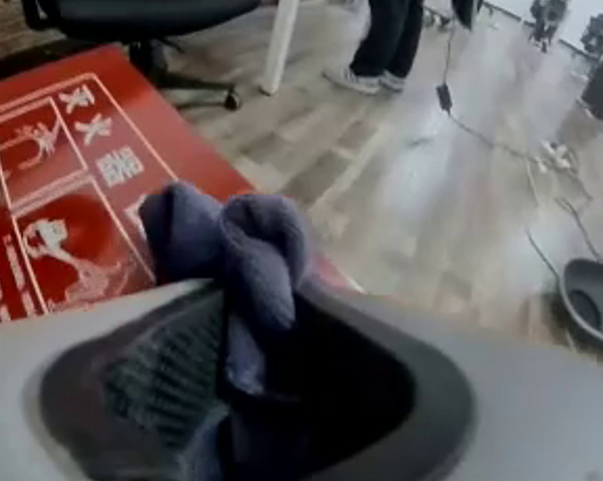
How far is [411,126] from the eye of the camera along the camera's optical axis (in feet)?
4.298

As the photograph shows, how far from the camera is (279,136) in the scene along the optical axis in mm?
1039

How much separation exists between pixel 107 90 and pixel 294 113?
3.380ft

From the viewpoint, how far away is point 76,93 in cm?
17.4

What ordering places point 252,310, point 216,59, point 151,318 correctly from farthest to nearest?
1. point 216,59
2. point 252,310
3. point 151,318

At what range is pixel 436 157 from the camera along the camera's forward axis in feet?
3.984

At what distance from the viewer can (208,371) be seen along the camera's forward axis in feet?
0.354

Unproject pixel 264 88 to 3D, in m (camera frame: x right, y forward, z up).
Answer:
(-0.142, 1.160, 0.602)

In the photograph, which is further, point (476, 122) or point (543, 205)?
point (476, 122)

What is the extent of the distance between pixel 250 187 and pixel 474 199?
116.4 centimetres

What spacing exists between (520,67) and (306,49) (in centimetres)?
245.1

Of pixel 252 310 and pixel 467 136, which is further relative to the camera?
pixel 467 136

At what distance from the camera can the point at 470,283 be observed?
90.8cm

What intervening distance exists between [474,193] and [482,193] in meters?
0.045

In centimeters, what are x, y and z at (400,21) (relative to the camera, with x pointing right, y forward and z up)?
(45.9, 110.2, 89.0)

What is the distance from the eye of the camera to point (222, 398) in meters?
0.116

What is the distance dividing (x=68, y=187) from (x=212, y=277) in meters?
0.104

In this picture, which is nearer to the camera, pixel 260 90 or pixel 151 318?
pixel 151 318

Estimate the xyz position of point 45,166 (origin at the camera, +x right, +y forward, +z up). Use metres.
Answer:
(-0.146, 0.145, 0.032)

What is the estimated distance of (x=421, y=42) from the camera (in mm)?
2130

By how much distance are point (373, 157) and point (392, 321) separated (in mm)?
1090

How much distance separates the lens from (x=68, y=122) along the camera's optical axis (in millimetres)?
162

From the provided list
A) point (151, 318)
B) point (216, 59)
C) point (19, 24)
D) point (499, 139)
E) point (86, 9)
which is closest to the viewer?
point (151, 318)
